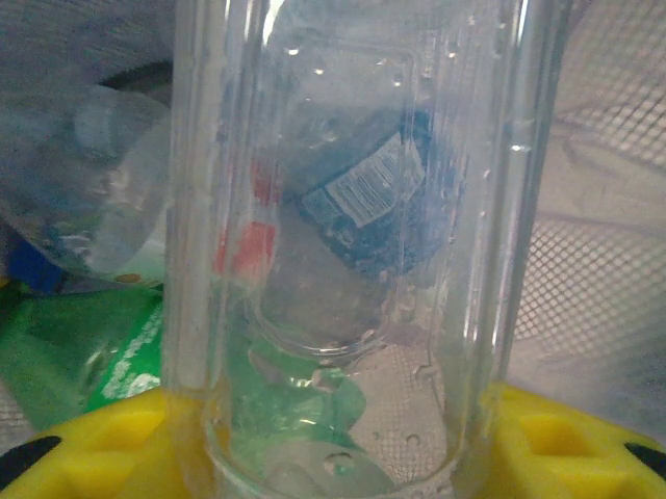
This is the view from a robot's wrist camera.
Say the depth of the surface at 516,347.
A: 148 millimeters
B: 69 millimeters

A

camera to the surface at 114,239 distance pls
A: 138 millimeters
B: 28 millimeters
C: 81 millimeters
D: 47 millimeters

A

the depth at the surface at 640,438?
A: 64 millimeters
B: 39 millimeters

A

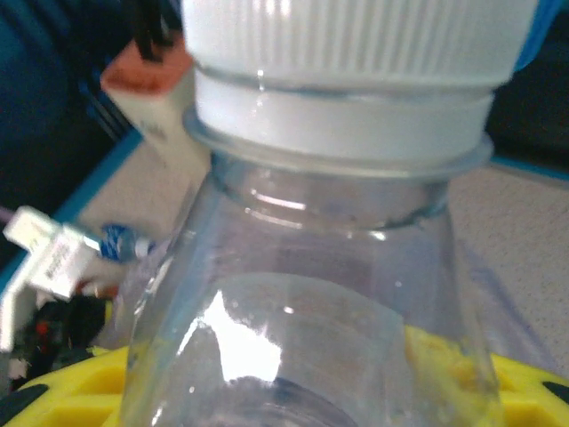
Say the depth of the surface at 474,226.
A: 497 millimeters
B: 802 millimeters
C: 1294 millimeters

A

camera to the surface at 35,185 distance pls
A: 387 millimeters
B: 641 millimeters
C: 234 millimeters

B

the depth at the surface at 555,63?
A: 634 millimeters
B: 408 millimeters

B

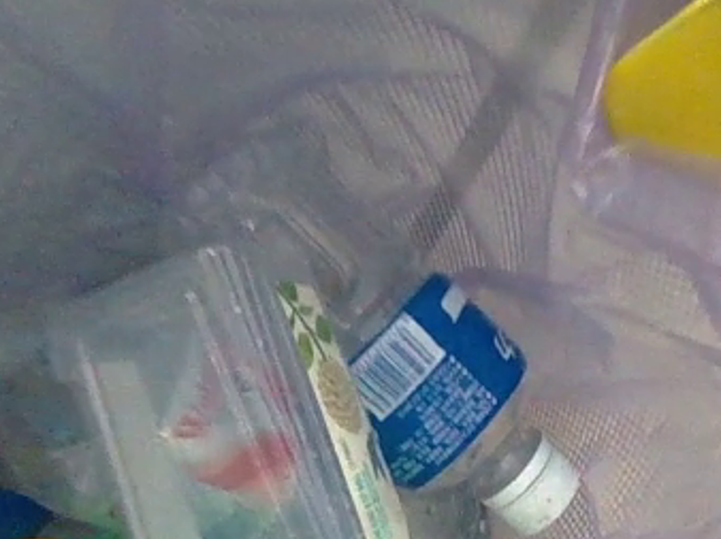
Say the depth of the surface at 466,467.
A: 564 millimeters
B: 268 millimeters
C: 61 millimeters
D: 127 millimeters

B

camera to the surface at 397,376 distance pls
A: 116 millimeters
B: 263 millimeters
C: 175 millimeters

B

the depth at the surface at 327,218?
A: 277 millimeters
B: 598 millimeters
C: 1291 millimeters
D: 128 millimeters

A

